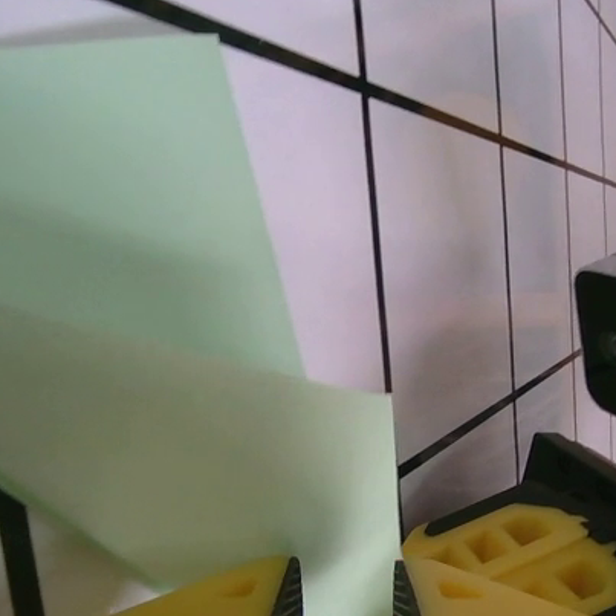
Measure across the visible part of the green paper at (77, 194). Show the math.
Physical size ≈ 4.0 cm
Edges: (77, 45), (77, 323)
Size in pixels = 323 − 45 = 278 px
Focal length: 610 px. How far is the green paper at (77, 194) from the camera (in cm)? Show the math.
Distance from the camera = focal length × physical size / size in pixels = 610 × 4.0 / 278 = 8.8 cm
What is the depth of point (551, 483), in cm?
18.3
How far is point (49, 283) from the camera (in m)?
0.083
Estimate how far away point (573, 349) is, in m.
0.328
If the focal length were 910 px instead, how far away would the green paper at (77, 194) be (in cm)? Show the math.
Distance from the camera = focal length × physical size / size in pixels = 910 × 4.0 / 278 = 13.1 cm
